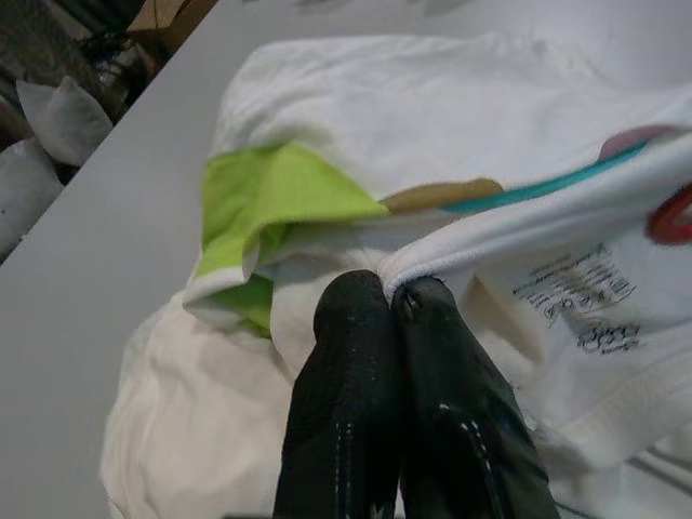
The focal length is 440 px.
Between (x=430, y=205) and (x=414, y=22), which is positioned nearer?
(x=430, y=205)

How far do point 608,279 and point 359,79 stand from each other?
0.128 meters

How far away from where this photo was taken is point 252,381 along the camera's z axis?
0.222 metres

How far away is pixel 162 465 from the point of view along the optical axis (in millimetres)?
208

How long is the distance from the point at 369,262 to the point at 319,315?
0.078 metres

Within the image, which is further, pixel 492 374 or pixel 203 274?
pixel 203 274

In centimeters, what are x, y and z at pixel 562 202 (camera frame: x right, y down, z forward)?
(5.6, -1.5, 11.4)

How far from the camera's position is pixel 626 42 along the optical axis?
0.263 meters

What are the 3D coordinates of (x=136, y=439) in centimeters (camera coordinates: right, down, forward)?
(-11.1, 9.3, 22.5)

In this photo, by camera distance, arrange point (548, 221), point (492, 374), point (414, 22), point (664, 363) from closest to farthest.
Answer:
point (492, 374) → point (548, 221) → point (664, 363) → point (414, 22)

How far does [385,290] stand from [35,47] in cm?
139.4

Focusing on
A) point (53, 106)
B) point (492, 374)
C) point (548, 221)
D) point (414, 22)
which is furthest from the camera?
point (53, 106)

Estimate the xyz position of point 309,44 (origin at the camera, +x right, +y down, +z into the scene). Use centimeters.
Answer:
(-1.9, -10.1, 20.2)

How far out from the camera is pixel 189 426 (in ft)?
0.704

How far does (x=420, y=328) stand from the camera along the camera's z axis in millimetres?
73

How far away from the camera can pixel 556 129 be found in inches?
5.77

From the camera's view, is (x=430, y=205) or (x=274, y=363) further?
(x=274, y=363)

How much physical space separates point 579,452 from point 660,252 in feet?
0.262

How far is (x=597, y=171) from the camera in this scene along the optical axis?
12.0cm

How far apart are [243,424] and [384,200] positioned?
0.435ft

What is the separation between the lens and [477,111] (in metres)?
0.175

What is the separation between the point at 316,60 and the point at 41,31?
1215mm

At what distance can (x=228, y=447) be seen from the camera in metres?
0.203
